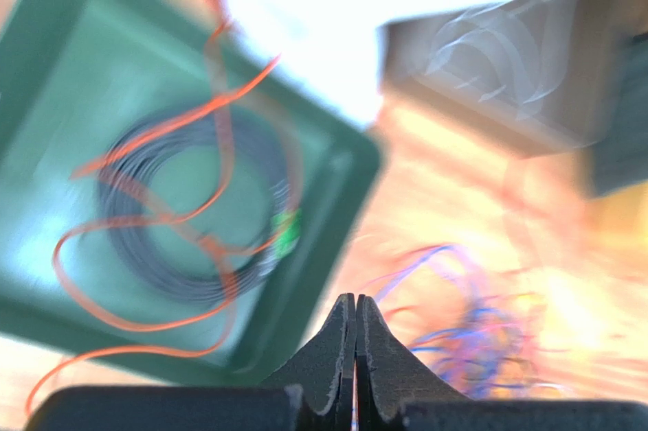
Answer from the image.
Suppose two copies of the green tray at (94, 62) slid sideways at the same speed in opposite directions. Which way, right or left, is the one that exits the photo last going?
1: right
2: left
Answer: 1
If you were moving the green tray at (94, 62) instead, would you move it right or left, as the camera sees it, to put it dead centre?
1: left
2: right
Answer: 2
